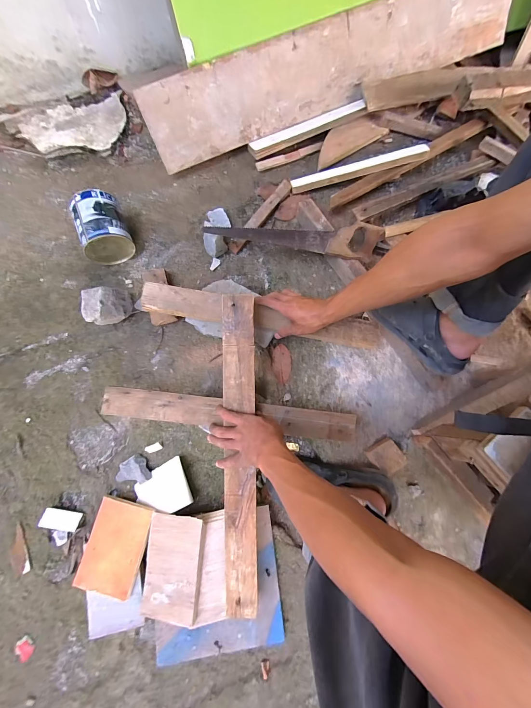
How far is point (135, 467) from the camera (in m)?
0.610
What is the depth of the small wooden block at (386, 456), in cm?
63.1
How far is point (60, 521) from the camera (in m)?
0.594
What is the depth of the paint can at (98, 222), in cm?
68.6
